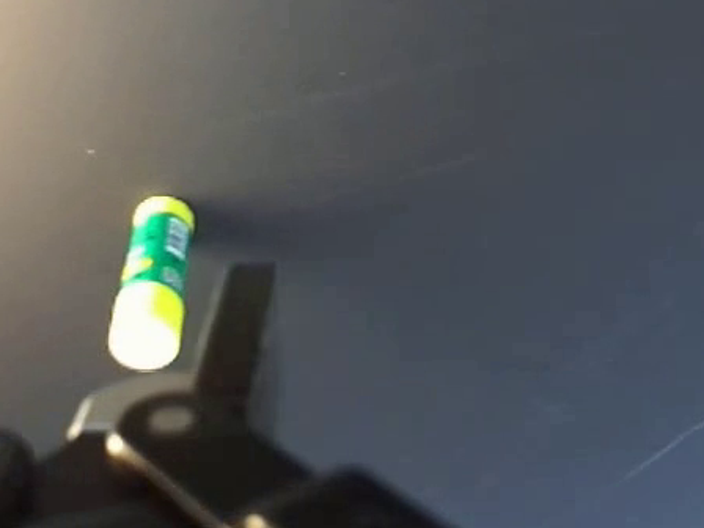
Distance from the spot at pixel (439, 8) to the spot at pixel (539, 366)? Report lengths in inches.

~10 in

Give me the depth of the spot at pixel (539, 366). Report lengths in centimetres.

~71 cm

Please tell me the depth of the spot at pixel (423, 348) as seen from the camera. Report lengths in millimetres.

~696 mm

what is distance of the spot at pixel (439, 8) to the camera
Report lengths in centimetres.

~58 cm

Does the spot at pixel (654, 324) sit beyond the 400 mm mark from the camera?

Yes

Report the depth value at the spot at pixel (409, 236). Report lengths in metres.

~0.65 m

